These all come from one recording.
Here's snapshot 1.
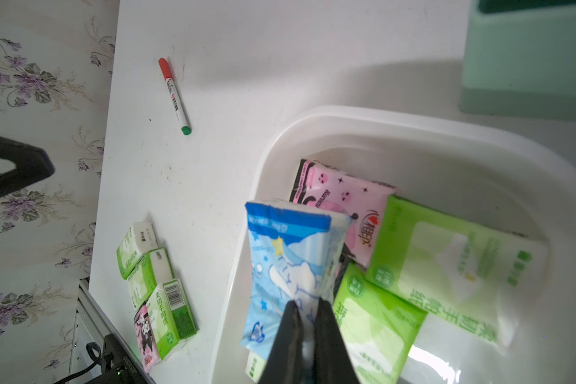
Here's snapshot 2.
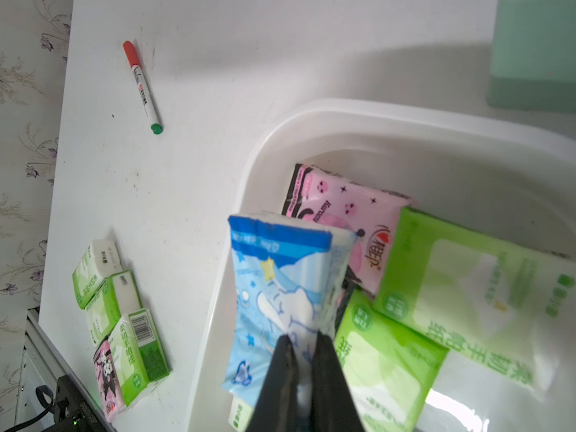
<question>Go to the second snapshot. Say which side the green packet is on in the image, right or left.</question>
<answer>Right.</answer>
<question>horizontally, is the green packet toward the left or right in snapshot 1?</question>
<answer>Right.</answer>
